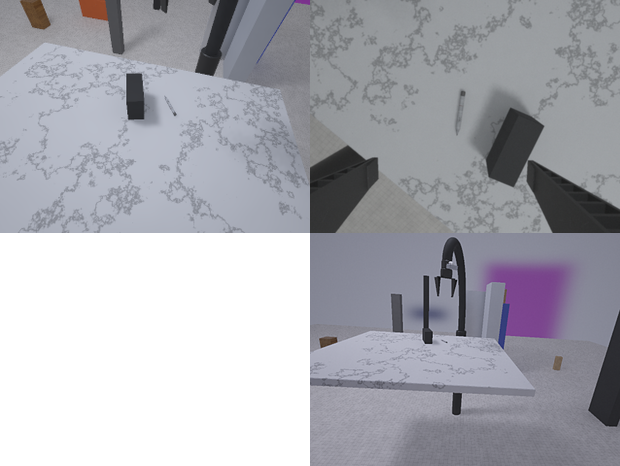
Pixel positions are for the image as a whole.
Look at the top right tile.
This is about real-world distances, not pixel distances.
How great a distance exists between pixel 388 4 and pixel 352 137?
0.860 ft

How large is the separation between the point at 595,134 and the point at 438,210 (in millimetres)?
357

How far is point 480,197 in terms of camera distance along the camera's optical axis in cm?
47.6

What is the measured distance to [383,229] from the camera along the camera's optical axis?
4.641ft

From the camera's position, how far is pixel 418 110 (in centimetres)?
44.4

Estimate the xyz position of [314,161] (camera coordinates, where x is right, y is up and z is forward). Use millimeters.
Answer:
(-866, -260, 1342)

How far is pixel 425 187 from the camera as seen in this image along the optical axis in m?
0.475

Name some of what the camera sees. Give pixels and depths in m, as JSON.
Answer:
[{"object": "box", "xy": [513, 147], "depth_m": 0.371}, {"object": "pen", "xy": [460, 111], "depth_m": 0.433}]

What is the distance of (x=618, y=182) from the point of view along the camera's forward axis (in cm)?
46.1

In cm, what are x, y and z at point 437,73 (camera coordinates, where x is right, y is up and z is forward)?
(-5.2, 8.1, 43.0)

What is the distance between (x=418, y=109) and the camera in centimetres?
44.4

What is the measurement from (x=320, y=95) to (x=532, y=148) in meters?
0.406

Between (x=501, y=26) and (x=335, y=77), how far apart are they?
32.6 cm

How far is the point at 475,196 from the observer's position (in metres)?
0.476

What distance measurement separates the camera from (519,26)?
40.9 cm
